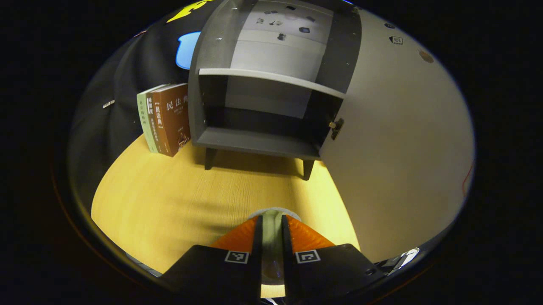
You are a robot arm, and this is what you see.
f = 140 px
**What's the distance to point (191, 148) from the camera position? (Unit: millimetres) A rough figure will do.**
469 mm

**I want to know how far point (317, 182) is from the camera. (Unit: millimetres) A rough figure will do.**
452 mm

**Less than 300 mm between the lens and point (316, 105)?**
nope

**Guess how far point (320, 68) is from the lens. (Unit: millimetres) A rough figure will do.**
421 mm

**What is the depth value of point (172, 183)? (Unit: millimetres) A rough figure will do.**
323 mm

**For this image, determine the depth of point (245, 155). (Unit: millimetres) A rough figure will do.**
496 mm

